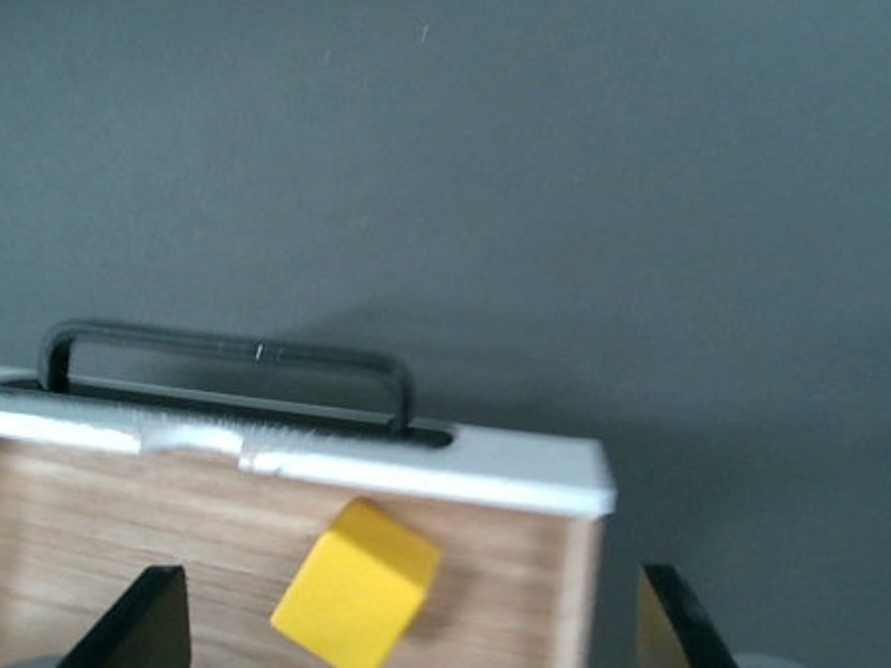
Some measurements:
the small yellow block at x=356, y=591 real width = 4.8 centimeters
